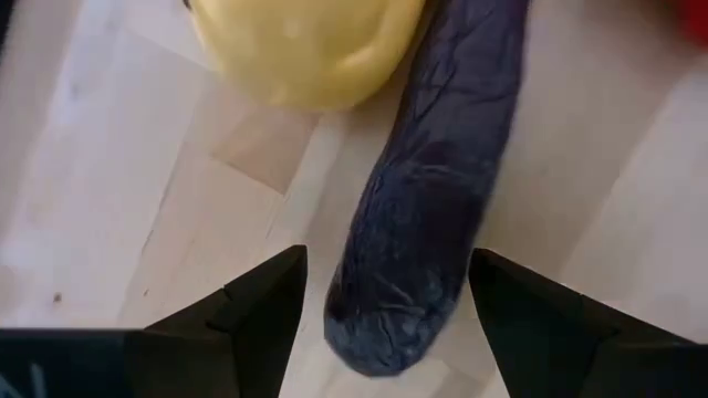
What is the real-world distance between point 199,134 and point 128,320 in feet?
0.297

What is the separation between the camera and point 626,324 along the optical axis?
6.0 cm

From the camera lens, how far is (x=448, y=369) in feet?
0.407

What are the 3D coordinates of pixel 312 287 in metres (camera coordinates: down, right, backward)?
(0.032, -0.017, -0.135)

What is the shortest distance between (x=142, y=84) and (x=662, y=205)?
0.641ft

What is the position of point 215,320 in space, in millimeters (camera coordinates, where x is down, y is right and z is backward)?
(21, -25, -63)

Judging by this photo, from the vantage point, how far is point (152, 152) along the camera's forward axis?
0.152 meters

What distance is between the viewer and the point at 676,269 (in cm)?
10.5

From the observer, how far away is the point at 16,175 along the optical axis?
0.568ft

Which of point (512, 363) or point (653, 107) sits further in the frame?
point (653, 107)

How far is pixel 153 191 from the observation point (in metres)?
0.153

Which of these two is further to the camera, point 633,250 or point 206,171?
point 206,171

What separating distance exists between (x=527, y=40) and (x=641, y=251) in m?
0.074

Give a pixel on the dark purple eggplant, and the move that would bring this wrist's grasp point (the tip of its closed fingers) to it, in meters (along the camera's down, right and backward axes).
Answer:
[426, 210], offset (-0.017, 0.008, 0.013)

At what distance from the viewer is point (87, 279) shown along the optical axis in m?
0.165

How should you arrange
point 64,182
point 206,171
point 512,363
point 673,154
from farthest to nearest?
point 64,182
point 206,171
point 673,154
point 512,363

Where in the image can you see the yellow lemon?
[304,44]

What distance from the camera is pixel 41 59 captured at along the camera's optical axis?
0.541 ft

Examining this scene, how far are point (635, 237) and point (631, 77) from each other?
48 mm
